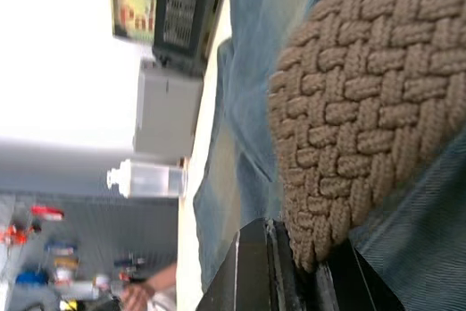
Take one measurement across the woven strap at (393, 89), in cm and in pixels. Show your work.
True size ≈ 3.6 cm
Opposite edges: (315, 5), (444, 143)
Apparent size = √((444 - 315)² + (143 - 5)²) = 189 px
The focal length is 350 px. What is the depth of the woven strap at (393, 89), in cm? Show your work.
Distance = focal length × true size / apparent size = 350 × 3.6 / 189 = 6.7 cm
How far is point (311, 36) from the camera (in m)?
0.068
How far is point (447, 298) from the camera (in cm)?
11.3
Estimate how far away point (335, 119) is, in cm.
6.3
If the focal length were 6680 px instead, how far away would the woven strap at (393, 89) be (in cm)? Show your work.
Distance = focal length × true size / apparent size = 6680 × 3.6 / 189 = 127.2 cm
